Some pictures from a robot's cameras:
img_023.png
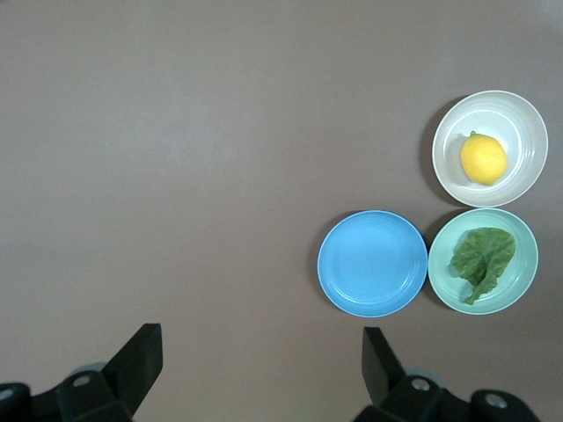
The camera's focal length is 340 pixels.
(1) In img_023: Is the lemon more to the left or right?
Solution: right
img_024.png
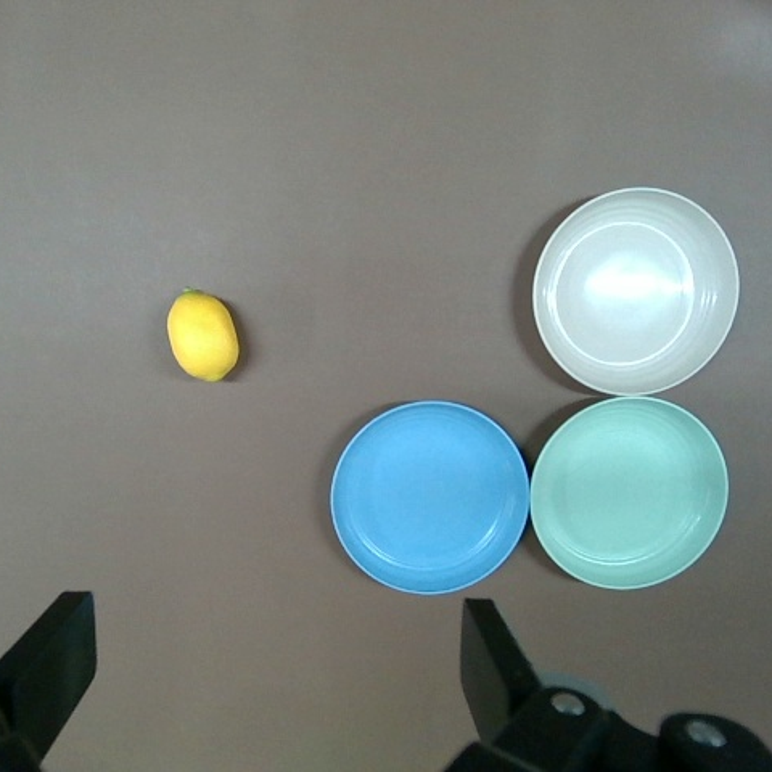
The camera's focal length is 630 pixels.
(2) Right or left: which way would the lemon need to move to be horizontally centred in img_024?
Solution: right
